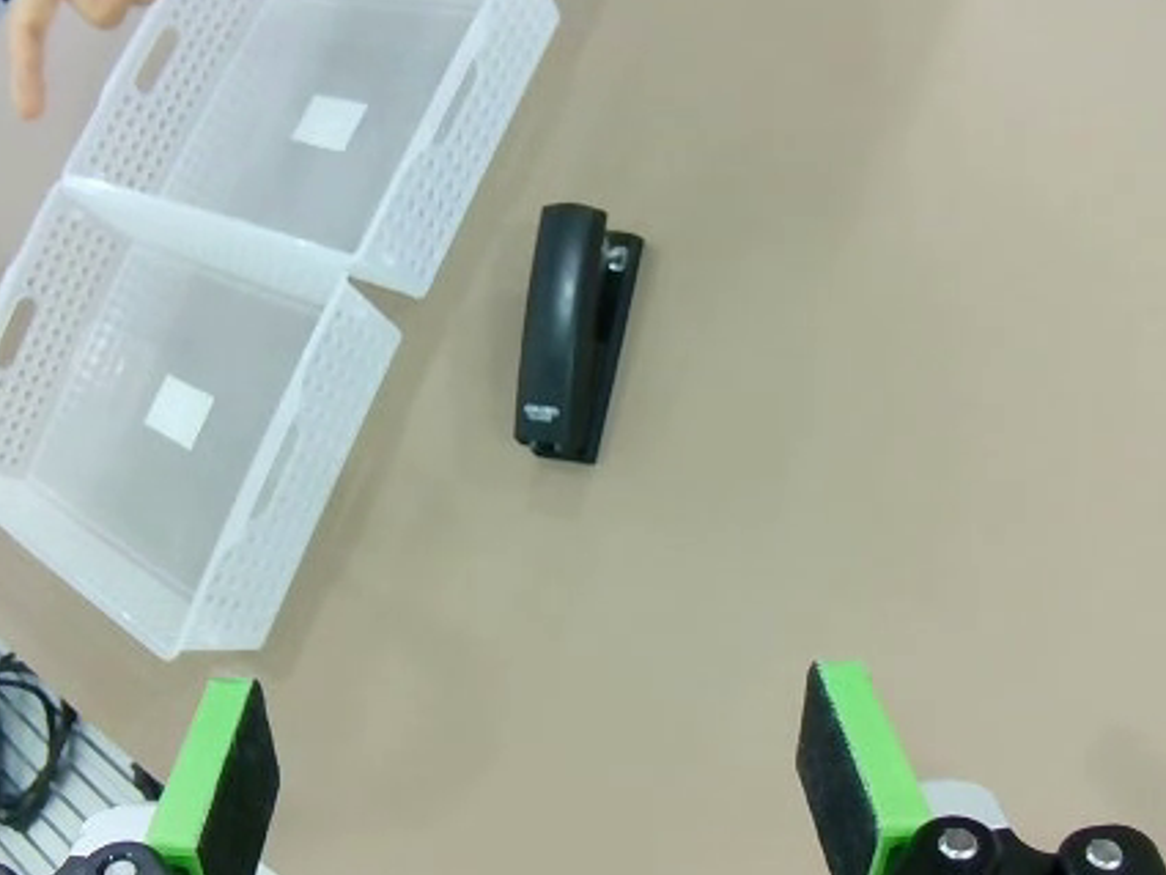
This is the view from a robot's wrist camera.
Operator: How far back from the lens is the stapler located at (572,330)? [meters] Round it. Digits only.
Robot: 0.45
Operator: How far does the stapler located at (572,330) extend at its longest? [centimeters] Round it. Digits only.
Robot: 11
